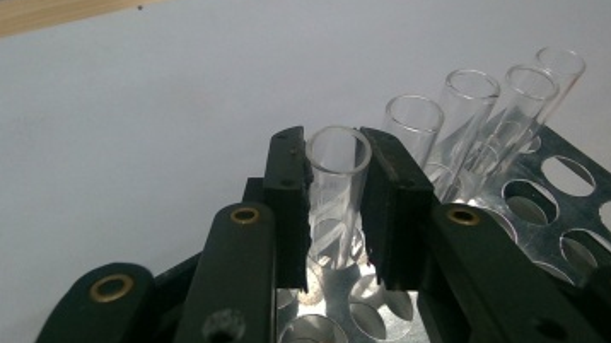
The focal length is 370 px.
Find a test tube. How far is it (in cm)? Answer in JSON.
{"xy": [337, 147], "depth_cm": 9.1}
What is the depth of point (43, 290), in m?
0.174
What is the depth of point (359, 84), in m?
0.274
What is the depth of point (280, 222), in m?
0.081
